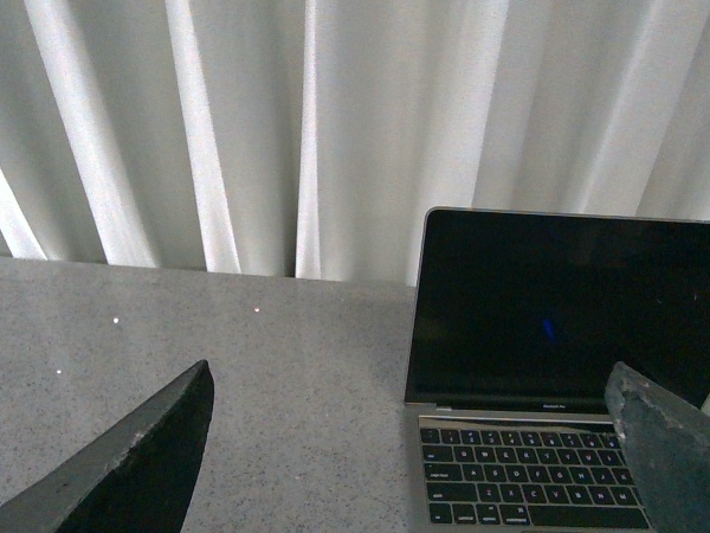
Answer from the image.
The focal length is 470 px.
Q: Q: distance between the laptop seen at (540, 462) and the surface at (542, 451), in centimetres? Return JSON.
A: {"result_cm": 1.2}
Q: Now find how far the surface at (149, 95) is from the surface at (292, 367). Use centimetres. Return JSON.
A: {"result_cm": 36.6}
